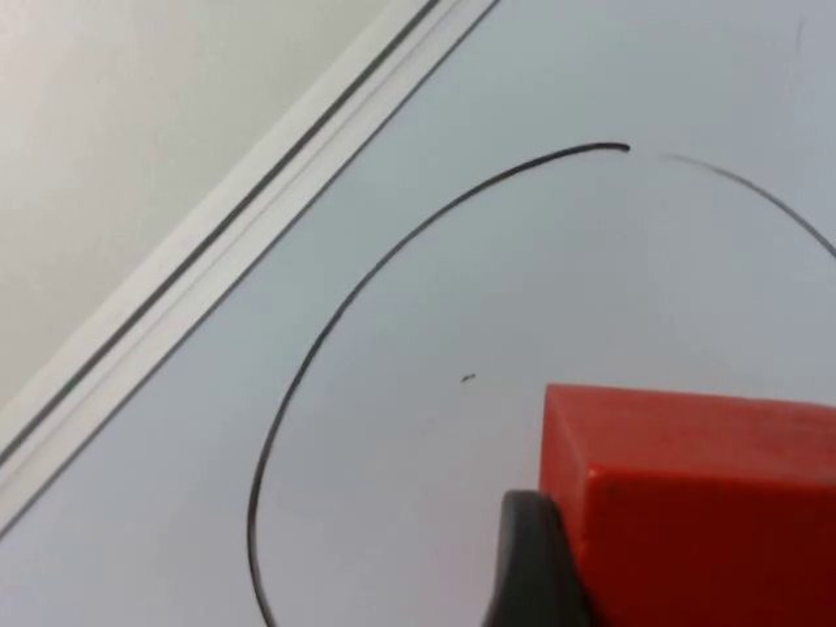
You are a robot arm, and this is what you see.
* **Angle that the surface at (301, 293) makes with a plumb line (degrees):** 90
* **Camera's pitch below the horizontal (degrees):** 74
